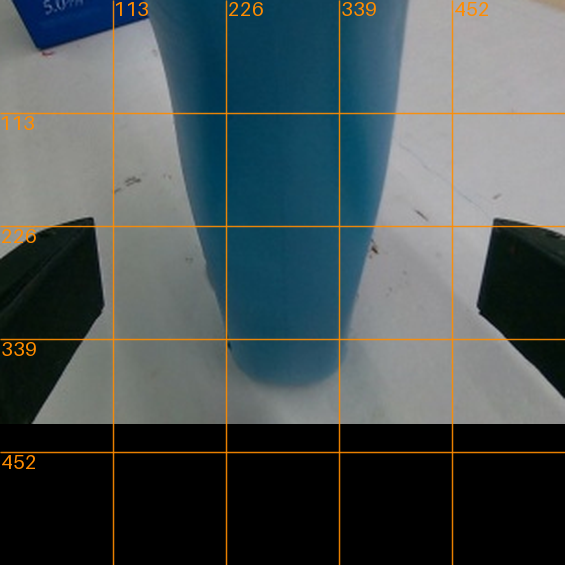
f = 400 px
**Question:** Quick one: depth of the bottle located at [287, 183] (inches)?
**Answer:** 3.1 inches

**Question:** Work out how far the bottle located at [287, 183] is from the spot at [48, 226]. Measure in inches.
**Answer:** 6.7 inches

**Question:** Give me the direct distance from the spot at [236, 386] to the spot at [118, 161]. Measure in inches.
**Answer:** 5.8 inches

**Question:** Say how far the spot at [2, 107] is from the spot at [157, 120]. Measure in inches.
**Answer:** 4.8 inches

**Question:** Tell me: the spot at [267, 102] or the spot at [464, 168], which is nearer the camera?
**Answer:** the spot at [267, 102]

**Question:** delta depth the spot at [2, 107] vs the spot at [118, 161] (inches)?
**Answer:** 1.6 inches

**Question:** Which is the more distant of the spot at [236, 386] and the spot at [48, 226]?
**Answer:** the spot at [48, 226]

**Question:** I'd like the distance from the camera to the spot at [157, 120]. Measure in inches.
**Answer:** 9.9 inches

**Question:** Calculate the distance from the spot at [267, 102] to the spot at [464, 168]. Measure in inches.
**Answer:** 6.8 inches

